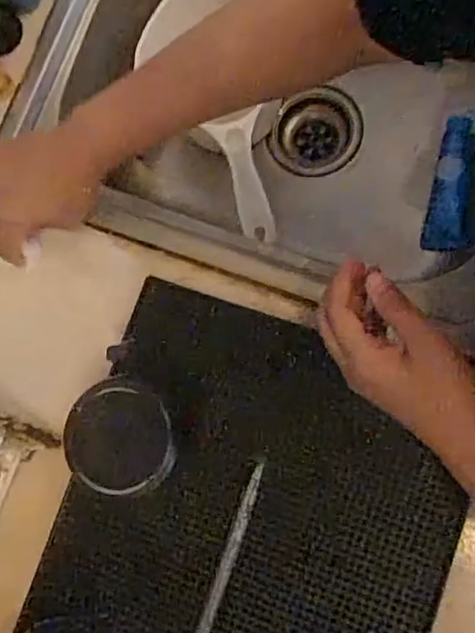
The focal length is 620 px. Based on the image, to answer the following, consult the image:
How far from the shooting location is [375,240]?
2.194 ft

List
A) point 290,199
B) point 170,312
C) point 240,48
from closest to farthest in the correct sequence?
1. point 240,48
2. point 170,312
3. point 290,199

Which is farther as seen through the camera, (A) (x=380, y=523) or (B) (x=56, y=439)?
(B) (x=56, y=439)

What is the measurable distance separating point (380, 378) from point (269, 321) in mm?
141

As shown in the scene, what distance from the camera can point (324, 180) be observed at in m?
0.690

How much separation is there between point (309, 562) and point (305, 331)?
17.5 cm

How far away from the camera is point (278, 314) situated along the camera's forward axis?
0.495 meters

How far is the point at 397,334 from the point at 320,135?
407mm

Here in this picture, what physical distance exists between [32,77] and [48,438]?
1.066 feet

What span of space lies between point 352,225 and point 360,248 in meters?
0.029

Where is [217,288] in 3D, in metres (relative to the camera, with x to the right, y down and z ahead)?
(-0.016, -0.023, 0.507)

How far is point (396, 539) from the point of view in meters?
0.461

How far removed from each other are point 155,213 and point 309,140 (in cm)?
27.8

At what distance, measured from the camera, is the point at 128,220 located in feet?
1.701

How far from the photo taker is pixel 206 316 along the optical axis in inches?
19.76

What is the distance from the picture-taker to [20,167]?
48.3 centimetres

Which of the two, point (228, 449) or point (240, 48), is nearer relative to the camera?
point (240, 48)

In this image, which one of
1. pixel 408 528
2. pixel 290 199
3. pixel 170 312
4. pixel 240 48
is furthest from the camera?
pixel 290 199

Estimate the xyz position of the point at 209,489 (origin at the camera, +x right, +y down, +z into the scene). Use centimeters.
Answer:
(-2.2, 13.4, 48.0)

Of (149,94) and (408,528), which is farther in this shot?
(408,528)

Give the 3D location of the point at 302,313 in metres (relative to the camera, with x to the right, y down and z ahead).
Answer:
(0.052, -0.003, 0.488)

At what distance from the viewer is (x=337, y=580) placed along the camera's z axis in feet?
1.527

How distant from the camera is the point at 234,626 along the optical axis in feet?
1.554
